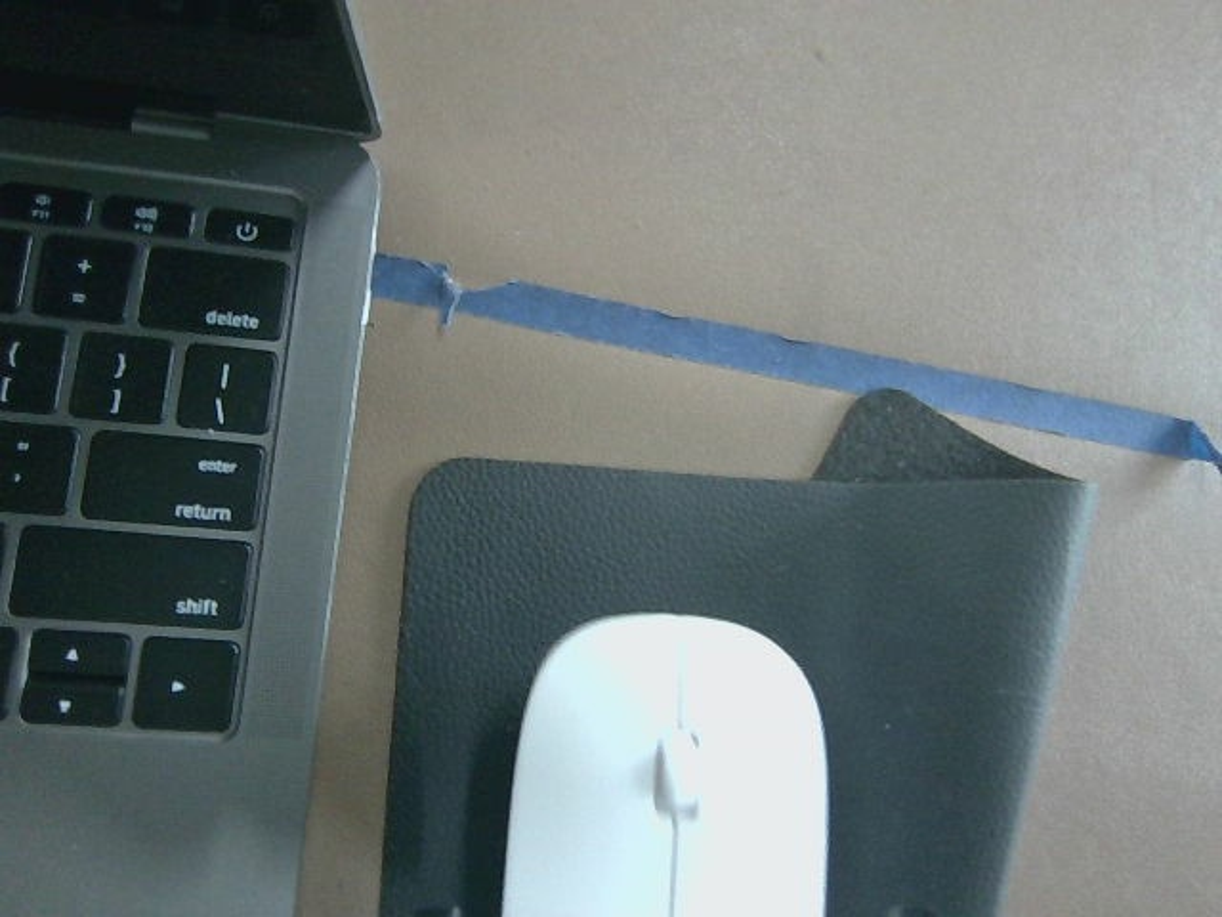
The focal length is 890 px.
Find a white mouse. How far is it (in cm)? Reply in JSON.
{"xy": [673, 765], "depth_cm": 13.8}
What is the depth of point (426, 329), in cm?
18.8
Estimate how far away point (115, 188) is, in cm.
17.4
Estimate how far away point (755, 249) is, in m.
0.20
